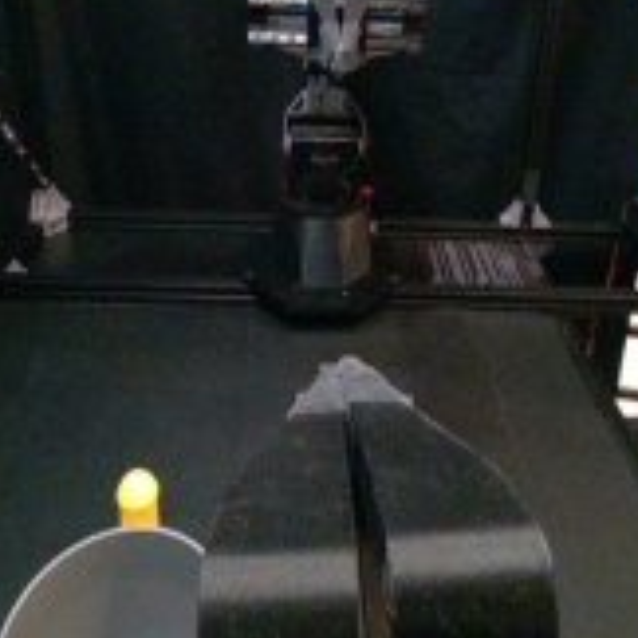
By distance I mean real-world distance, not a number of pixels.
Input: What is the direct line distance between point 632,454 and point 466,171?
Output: 487 millimetres
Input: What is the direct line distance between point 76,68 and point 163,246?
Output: 268 millimetres
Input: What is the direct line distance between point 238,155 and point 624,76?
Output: 642 millimetres
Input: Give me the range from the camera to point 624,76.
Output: 980 millimetres
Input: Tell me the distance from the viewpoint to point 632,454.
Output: 661 millimetres
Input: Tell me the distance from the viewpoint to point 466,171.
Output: 1040 millimetres
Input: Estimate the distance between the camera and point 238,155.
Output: 1048 millimetres
